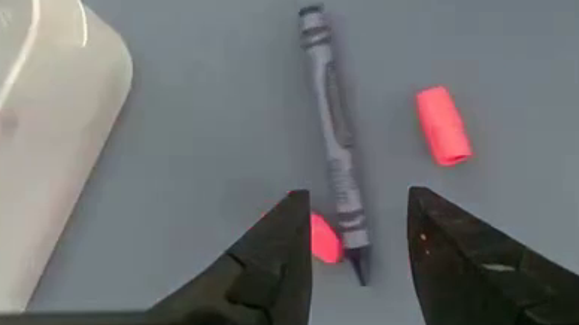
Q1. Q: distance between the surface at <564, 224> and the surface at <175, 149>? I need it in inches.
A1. 5.2 inches

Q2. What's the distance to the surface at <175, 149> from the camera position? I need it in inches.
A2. 6.7 inches

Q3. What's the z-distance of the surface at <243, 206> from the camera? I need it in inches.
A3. 6.6 inches

